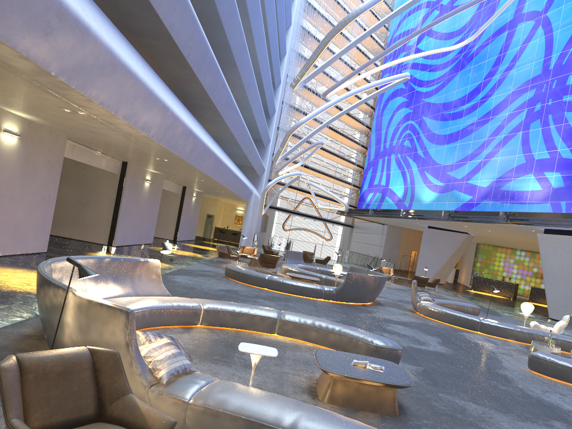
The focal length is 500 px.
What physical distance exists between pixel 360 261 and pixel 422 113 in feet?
79.1

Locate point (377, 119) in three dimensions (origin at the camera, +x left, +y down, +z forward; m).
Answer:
(-8.25, -10.08, 44.48)

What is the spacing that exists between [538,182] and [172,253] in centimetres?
1827

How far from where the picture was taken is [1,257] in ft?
39.6

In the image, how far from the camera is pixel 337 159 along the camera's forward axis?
60.0 metres

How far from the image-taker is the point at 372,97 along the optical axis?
31.0 metres

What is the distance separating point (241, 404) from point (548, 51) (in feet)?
92.0

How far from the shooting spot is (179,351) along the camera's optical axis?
4.54 m

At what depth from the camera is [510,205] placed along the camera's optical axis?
1042 inches

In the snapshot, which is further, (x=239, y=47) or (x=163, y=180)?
(x=163, y=180)

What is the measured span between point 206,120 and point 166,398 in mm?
22950

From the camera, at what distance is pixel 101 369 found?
364 cm

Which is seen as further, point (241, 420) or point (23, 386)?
point (241, 420)

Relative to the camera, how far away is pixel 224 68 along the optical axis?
24518 mm

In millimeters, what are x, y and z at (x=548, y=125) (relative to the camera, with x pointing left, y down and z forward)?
(-13210, -5328, 24884)

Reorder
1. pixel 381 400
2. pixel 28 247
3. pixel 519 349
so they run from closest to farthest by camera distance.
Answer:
pixel 381 400 → pixel 519 349 → pixel 28 247

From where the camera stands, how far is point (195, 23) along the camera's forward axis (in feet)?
41.5

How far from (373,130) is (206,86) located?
3077cm

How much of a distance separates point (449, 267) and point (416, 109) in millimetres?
12320

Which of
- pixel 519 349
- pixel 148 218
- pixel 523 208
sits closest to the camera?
pixel 519 349

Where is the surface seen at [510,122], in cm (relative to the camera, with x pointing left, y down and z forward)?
(-1254, -607, 2761)

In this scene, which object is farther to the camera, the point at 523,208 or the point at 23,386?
the point at 523,208

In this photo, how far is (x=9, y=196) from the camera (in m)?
12.0
